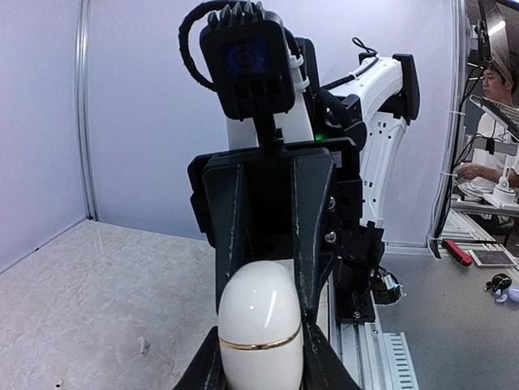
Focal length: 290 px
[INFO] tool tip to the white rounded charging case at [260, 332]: 3 centimetres
